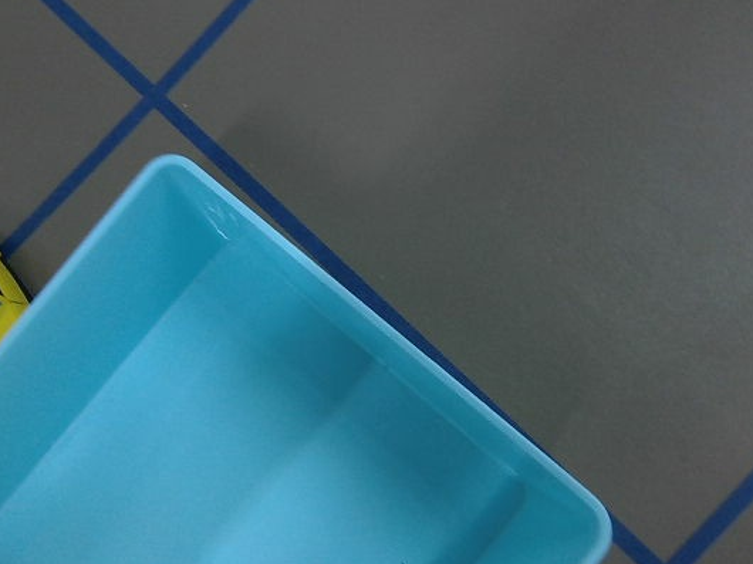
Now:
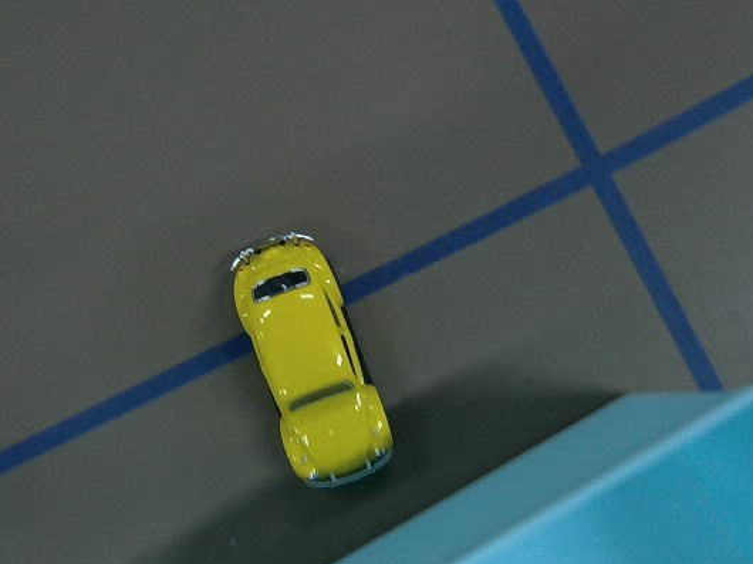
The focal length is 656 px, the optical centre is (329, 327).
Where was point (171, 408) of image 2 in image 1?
out of view
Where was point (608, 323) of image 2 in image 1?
hidden
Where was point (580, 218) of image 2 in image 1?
[152, 132]
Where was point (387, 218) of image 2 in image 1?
[21, 185]
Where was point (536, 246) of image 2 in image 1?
[127, 164]
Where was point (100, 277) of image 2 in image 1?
out of view
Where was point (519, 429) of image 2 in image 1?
hidden
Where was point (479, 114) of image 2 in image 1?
[65, 92]
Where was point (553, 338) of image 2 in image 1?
hidden
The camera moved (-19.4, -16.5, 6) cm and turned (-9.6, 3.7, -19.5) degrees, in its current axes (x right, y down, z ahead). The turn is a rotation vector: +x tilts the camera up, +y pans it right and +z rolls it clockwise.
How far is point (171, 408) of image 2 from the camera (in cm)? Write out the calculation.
Match in image 1: out of view, so can't triangulate
Estimated depth ≈ 31.7 cm
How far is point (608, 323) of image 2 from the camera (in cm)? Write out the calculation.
Match in image 1: hidden, so can't triangulate
Estimated depth ≈ 30.5 cm
